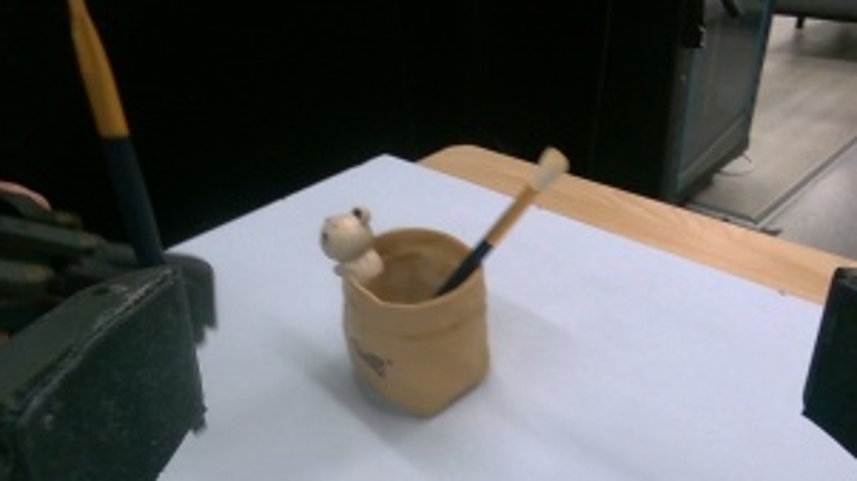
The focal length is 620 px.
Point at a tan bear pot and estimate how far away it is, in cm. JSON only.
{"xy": [414, 331], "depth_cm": 29.9}
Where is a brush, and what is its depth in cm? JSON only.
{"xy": [550, 166], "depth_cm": 28.0}
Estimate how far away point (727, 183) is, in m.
2.022
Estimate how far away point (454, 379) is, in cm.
32.7
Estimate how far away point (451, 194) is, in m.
0.549
